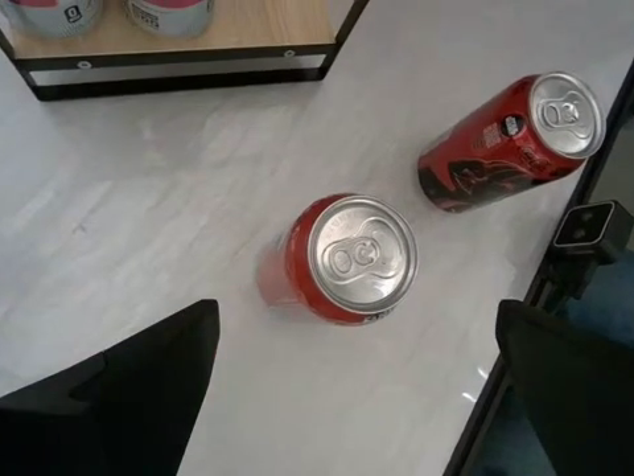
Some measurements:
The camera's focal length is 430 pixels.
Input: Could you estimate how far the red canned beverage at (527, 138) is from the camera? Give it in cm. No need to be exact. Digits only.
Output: 24
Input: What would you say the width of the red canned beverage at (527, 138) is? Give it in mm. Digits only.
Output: 59
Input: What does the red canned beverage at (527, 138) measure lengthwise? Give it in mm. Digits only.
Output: 123
